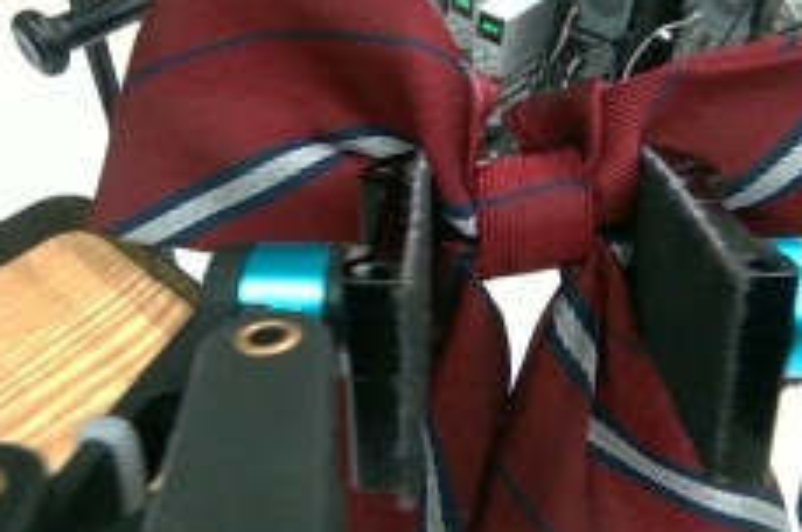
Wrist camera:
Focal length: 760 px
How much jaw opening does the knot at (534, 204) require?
1.4 centimeters
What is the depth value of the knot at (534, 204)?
9.6 centimeters
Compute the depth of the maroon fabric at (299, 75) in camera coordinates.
10.1 centimeters
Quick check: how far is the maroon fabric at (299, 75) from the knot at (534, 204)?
3.5 centimeters
